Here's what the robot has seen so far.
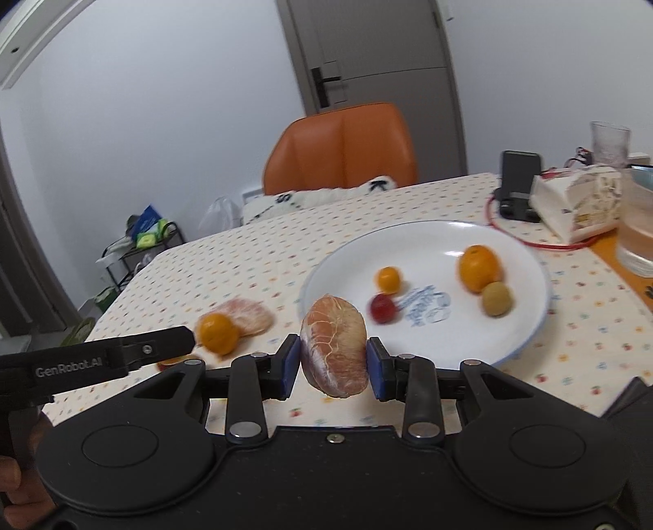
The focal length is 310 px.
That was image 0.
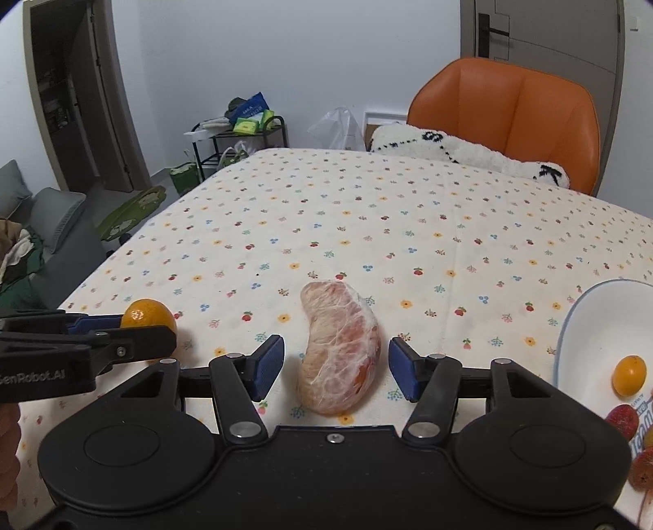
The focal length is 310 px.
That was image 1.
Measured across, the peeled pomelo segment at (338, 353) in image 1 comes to 3 cm.
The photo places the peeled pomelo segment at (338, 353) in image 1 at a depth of 13 cm.
